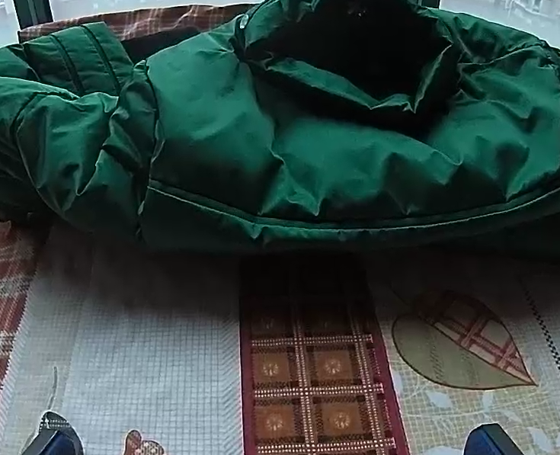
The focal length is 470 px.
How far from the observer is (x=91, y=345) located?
0.294 meters

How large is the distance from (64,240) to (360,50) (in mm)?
298

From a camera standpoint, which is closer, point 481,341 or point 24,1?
point 481,341

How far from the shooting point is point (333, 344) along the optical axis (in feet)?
0.995

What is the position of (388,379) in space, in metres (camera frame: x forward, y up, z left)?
(0.284, -0.097, -0.070)

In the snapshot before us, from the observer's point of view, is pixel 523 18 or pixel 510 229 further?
pixel 523 18

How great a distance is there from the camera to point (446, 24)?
36.5 cm

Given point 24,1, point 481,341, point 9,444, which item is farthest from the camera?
point 24,1

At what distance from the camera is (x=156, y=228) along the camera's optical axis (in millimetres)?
300

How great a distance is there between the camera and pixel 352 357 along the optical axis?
11.65 inches

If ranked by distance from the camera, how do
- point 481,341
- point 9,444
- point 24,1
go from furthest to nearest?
1. point 24,1
2. point 481,341
3. point 9,444

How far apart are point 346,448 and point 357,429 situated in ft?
0.047

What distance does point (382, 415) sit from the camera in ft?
0.866

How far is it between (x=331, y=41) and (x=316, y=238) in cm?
18.1

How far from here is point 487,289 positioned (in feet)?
1.122

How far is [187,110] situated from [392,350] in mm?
212

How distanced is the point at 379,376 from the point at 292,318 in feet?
0.237

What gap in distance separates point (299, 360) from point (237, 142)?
0.486 feet

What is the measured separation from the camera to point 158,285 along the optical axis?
33.6 centimetres

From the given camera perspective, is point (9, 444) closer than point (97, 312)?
Yes

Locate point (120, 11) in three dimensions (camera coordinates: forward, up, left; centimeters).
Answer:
(63.2, 33.8, 23.7)

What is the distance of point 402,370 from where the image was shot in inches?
11.40

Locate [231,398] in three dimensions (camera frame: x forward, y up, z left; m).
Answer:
(0.270, -0.104, 0.030)
